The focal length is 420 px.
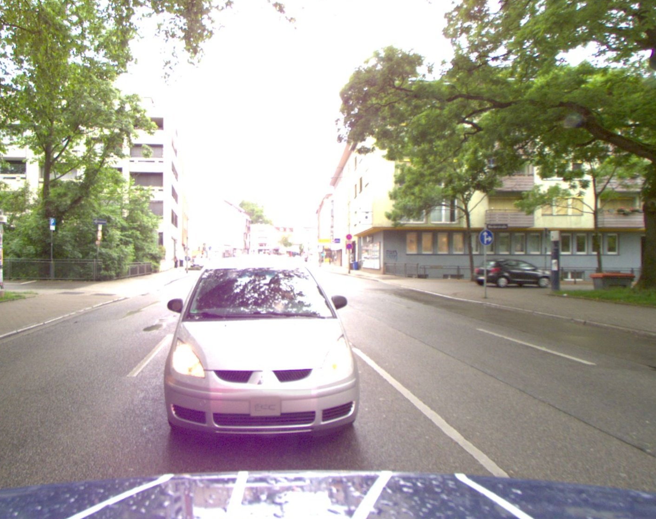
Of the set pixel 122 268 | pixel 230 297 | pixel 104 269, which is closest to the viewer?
pixel 230 297

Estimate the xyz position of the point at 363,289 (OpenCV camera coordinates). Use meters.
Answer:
(1.48, 1.45, 21.60)

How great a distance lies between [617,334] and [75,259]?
2347 centimetres

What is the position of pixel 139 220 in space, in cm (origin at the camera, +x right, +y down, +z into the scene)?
(-1561, -324, 3259)

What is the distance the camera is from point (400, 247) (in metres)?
36.5

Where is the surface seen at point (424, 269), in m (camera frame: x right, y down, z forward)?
(7.42, 0.76, 37.07)

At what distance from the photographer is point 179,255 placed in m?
59.5

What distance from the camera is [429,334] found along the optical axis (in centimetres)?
958

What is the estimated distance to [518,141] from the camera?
2248 cm

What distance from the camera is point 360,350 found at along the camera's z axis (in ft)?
24.8

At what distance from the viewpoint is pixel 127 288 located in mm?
20058

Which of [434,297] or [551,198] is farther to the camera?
[551,198]

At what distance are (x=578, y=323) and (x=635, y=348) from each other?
2.84m

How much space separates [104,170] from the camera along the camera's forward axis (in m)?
23.8

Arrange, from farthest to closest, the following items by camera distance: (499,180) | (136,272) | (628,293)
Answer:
(499,180)
(136,272)
(628,293)

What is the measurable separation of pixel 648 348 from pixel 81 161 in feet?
83.8

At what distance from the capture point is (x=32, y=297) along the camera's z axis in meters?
14.1

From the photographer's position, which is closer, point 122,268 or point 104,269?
point 104,269

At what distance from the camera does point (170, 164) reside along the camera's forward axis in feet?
152

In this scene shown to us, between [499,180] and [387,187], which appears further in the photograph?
[387,187]

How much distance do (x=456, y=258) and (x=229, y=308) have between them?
34.2m

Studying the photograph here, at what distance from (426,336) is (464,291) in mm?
13361

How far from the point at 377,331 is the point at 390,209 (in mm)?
26537
